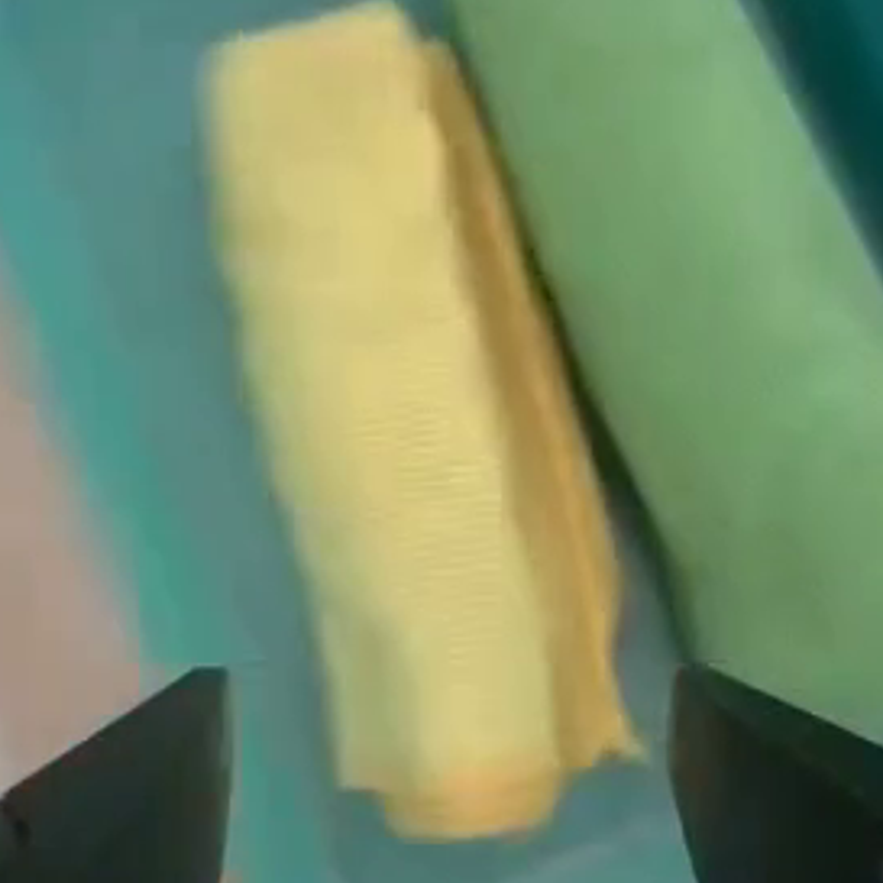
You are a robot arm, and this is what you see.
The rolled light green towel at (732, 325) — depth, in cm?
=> 19.2 cm
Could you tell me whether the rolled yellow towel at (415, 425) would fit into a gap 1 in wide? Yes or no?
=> no
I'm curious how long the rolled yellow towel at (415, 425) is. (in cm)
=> 15.7 cm
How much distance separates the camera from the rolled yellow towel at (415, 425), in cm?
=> 19.3 cm
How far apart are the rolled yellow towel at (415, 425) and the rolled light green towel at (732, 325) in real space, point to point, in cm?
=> 6.1 cm
